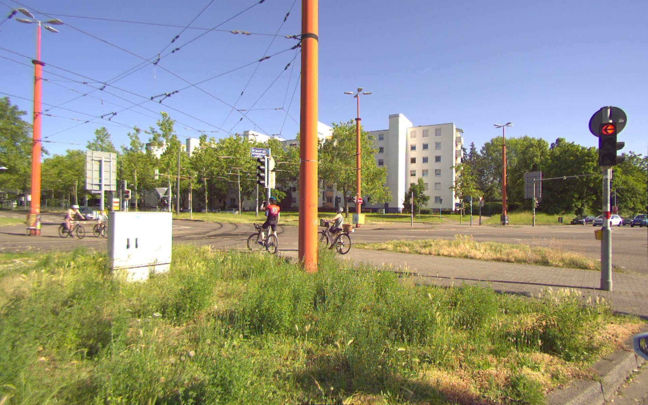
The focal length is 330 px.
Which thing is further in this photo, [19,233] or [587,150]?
[587,150]

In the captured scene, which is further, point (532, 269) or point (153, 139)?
point (153, 139)

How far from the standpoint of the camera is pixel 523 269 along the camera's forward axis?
27.5 ft

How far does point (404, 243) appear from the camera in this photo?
13.4 metres

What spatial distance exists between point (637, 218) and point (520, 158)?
40640 millimetres

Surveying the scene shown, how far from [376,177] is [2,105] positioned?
203ft

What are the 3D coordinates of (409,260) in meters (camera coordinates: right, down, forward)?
(2.44, 1.57, 9.76)

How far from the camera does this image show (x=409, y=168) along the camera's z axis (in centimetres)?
7337

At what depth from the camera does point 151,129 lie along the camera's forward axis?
44.6 metres

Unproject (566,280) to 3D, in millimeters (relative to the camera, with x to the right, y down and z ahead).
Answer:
(5063, 1543, 7013)

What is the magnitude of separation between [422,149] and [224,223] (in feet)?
170

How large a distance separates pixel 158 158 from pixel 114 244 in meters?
43.3

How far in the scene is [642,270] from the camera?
8.56 meters

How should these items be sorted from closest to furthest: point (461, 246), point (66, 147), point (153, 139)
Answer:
point (461, 246)
point (153, 139)
point (66, 147)

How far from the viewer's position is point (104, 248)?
21.7ft

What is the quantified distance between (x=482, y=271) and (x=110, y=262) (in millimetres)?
8153

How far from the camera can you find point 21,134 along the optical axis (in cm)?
5882

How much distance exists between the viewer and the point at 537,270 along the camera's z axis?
8.24 metres

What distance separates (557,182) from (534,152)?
20053 millimetres

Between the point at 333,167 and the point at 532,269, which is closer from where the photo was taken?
the point at 532,269

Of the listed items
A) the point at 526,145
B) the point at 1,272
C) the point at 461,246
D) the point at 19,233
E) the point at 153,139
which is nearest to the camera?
the point at 1,272

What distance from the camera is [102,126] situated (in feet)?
183

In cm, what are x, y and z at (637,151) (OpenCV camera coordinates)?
(6472, -1075, 6909)
